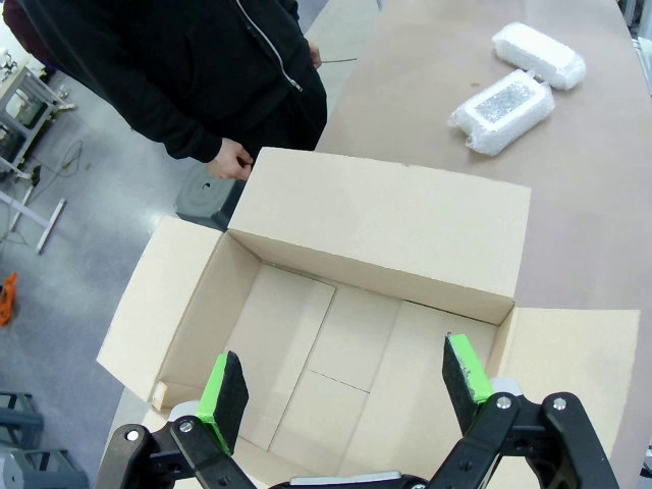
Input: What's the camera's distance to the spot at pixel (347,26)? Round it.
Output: Roughly 86 in.
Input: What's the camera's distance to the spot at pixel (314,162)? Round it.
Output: Roughly 17 in.
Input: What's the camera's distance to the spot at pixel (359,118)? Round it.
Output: Roughly 24 in.
